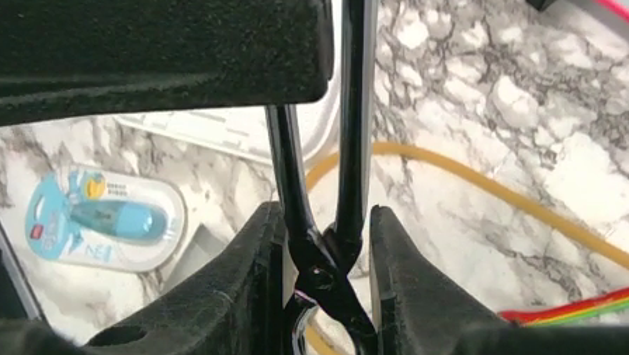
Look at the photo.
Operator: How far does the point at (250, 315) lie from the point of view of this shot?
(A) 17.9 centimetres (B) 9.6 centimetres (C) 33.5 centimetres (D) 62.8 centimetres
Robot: B
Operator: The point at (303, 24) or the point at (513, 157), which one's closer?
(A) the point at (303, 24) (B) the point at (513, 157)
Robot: A
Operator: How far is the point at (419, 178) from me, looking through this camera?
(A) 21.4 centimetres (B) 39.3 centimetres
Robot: B
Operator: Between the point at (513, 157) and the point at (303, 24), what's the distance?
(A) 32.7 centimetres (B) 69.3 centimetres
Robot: A
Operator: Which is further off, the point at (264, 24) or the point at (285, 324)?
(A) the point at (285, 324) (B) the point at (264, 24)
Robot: A
